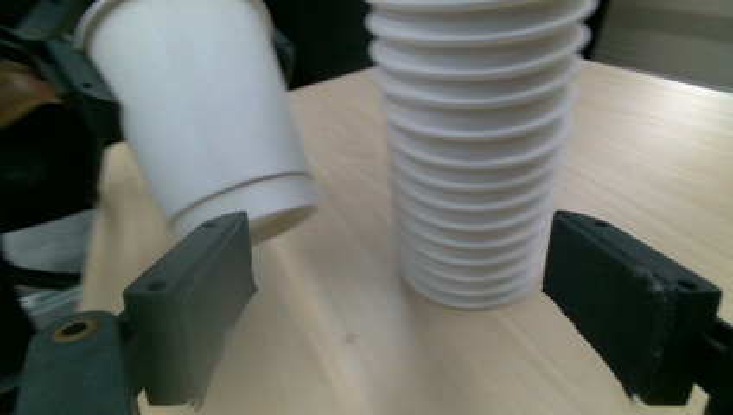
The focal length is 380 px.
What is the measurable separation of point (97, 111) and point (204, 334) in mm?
116

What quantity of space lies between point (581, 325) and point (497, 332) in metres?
0.123

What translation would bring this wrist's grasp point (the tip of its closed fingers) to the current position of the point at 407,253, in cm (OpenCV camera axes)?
(1.5, 2.0, 10.1)

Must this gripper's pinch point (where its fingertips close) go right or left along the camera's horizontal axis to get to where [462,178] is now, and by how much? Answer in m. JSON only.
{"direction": "right", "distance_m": 0.033}

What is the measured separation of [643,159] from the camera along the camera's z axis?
0.997ft

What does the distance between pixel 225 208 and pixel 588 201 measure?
252 mm

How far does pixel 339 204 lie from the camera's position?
1.010 ft

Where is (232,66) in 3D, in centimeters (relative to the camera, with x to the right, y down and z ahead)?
(-5.1, -5.4, 14.3)

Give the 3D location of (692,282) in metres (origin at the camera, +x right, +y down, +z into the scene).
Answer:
(0.055, 0.013, 0.063)

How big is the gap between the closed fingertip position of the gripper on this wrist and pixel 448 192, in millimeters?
64

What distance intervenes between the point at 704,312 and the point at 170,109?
0.517 ft

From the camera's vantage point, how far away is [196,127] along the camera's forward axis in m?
0.138

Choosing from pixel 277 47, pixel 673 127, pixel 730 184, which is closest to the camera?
pixel 277 47

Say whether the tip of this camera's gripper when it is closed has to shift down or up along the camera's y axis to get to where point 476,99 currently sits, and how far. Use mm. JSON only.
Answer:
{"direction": "up", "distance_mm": 46}

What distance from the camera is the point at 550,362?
18.2cm

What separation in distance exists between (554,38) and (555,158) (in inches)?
2.15

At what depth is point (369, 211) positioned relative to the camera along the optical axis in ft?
0.971

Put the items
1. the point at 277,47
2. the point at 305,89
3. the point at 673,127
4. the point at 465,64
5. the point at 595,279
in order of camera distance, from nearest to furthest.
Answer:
the point at 595,279, the point at 465,64, the point at 277,47, the point at 673,127, the point at 305,89

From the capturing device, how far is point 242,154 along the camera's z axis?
14.1cm

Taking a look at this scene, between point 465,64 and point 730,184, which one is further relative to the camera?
point 730,184

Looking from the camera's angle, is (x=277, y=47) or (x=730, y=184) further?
(x=730, y=184)

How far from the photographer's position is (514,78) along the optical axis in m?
0.134

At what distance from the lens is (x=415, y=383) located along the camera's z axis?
0.599ft

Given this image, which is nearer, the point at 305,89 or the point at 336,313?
the point at 336,313

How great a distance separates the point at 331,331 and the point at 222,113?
133mm

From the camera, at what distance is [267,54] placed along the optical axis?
0.513 ft

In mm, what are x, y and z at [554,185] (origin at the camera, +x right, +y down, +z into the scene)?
(90, -10, 179)
